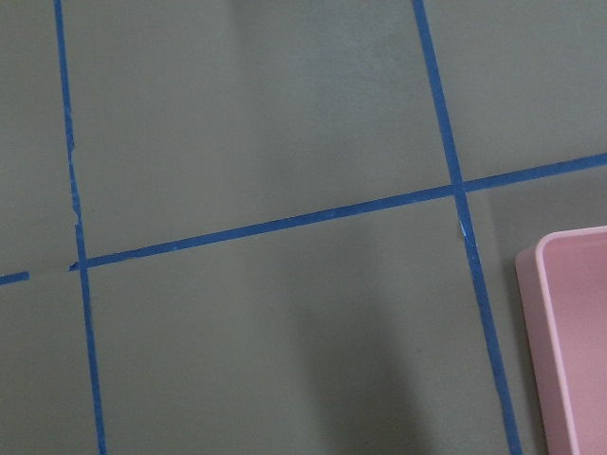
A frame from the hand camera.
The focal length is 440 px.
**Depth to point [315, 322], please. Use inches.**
About 16.6 inches.

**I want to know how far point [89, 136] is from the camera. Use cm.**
About 49.8 centimetres.

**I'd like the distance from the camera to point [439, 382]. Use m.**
About 0.393 metres.

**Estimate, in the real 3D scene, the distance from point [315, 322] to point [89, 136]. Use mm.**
About 329 millimetres.

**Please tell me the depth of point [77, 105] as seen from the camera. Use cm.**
About 50.5 centimetres.

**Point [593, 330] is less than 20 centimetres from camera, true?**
No.

